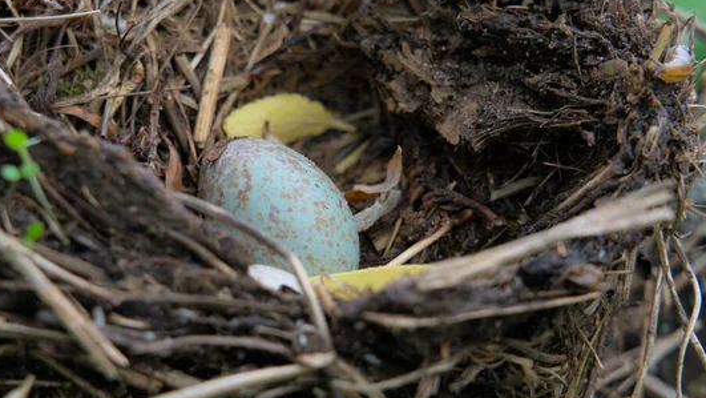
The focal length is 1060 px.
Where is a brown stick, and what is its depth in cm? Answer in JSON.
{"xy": [212, 85], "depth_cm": 19.7}
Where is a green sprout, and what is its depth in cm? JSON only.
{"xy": [32, 180], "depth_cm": 14.3}
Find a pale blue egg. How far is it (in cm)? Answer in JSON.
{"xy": [283, 204], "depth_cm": 17.0}
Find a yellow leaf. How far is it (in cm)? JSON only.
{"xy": [282, 119], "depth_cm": 20.6}
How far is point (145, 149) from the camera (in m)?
0.181
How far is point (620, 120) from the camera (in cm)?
16.3
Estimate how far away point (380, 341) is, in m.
0.145
